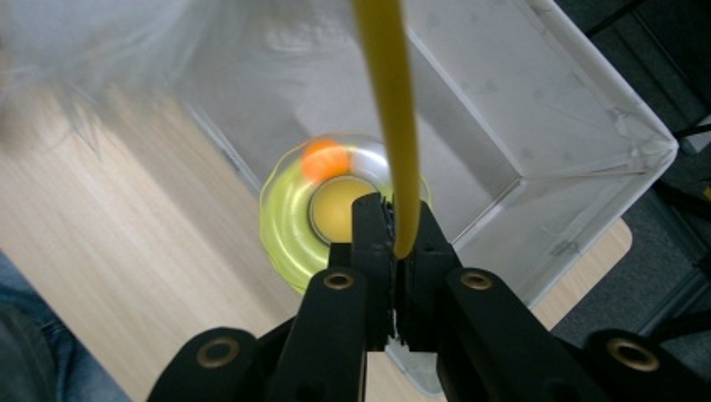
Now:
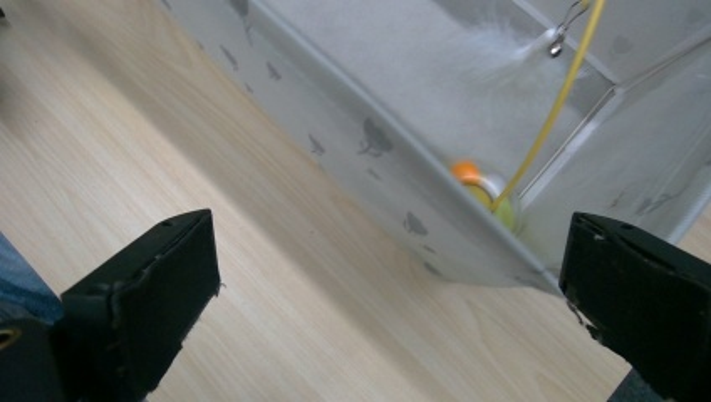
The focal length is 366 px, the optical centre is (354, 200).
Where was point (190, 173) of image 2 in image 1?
[171, 210]
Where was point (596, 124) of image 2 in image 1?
[501, 207]
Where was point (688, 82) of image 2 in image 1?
[550, 211]
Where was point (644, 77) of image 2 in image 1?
[538, 181]
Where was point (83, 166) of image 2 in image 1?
[75, 194]
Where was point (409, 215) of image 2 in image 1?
hidden
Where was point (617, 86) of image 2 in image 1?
[522, 179]
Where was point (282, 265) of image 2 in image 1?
[243, 294]
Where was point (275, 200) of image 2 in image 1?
[243, 241]
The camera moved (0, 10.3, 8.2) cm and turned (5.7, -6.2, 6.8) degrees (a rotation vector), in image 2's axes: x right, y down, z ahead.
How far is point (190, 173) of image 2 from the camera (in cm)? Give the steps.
Same point in image 1: (171, 210)
Lens distortion: small
With the camera's turn undone = (171, 210) rotated by (-5.7, 6.2, -6.8) degrees = (221, 264)
Parallax in y = 264 - 173 = 91 px
Pixels from centre = 264 - 200 = 64 px
Depth = (focal length * move down - pixels from centre * move ahead) / parallax = (366 * 10.3 - 64 * 8.2) / 91 = (3769.8 - 524.8) / 91 = 3245 / 91 = 35.7 cm
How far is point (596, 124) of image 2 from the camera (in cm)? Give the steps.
Same point in image 1: (501, 207)
Lens distortion: small
With the camera's turn undone = (501, 207) rotated by (-5.7, 6.2, -6.8) degrees = (552, 224)
Parallax in y = 224 - 124 = 100 px
Pixels from centre = 224 - 200 = 24 px
Depth = (focal length * move down - pixels from centre * move ahead) / parallax = (366 * 10.3 - 24 * 8.2) / 100 = (3769.8 - 196.8) / 100 = 3573 / 100 = 35.7 cm
